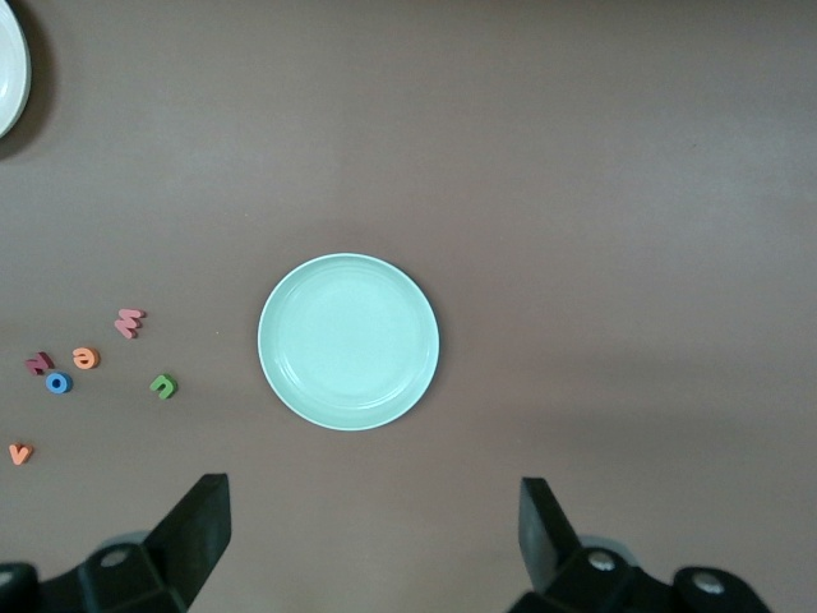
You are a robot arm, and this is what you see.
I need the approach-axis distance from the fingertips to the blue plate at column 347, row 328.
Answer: 39.4cm.
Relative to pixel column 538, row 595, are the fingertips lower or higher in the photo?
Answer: Higher.
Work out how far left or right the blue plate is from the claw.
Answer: Left 5.7cm.
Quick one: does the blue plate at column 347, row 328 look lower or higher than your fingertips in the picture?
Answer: Higher.
